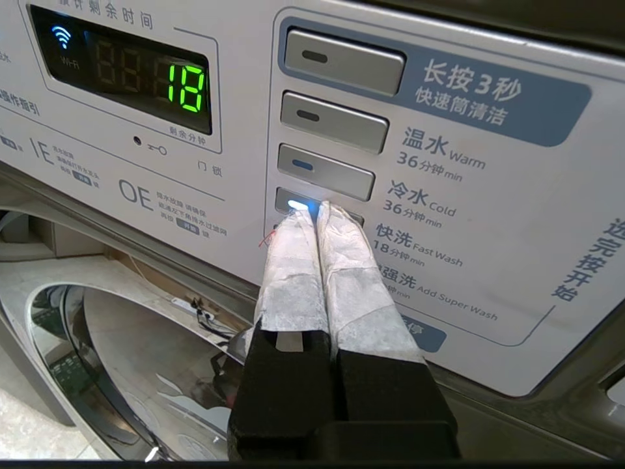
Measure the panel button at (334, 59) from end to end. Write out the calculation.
Real span ~ 2.8 cm
Edges: (286, 48), (400, 76)
Span in the image = sqrt((400 - 286)**2 + (76 - 48)**2) = 117 px
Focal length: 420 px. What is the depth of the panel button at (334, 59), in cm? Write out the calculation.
Distance from the camera = focal length * real span / span in the image = 420 * 2.8 / 117 = 10.1 cm
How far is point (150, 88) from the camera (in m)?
0.132
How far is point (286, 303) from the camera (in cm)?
9.0
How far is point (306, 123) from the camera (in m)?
0.111
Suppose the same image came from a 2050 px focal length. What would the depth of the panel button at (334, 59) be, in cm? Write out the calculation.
Distance from the camera = focal length * real span / span in the image = 2050 * 2.8 / 117 = 49.1 cm
